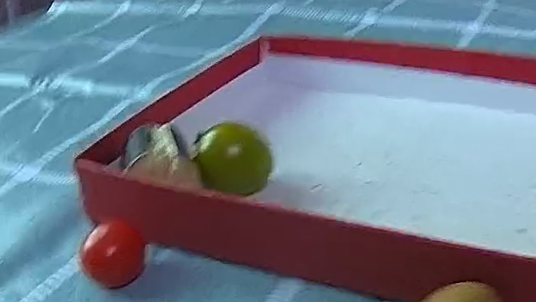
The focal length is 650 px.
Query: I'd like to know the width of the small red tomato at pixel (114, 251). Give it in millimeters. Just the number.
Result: 27
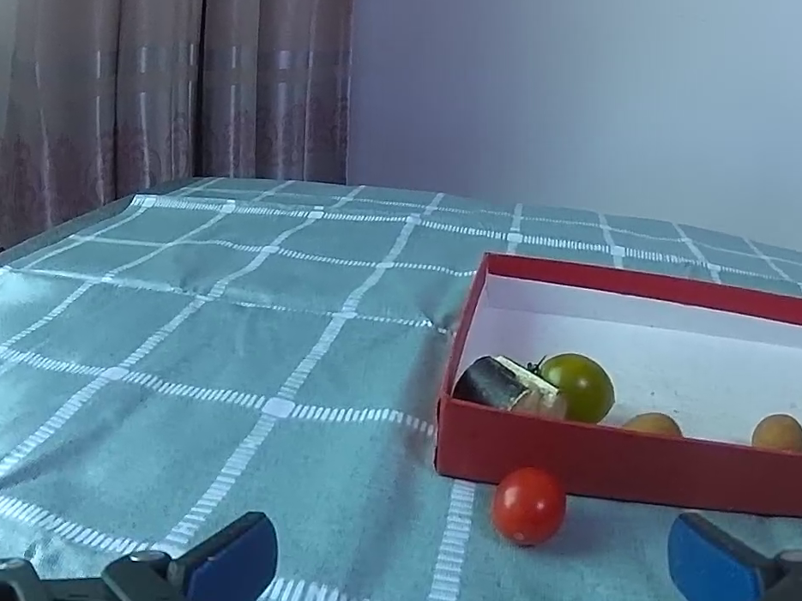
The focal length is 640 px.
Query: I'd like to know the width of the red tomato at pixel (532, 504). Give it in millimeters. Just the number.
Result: 24
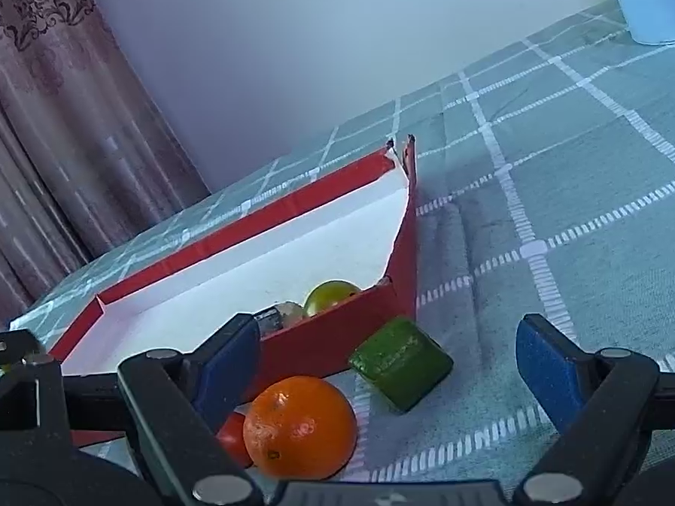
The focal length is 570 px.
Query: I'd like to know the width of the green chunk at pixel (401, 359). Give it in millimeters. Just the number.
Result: 31
